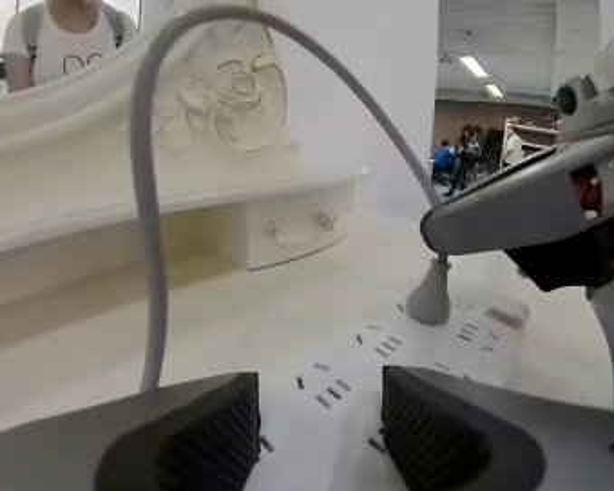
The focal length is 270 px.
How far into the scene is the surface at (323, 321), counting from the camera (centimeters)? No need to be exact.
20 centimeters.
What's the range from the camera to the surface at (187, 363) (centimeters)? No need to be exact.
About 16 centimeters.
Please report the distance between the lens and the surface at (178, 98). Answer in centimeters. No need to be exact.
Somewhere near 26 centimeters.
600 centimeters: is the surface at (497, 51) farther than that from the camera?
No
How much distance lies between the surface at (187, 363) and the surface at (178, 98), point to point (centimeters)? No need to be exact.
My estimate is 27 centimeters.
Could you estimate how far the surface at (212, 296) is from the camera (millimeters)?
Its depth is about 232 millimeters.
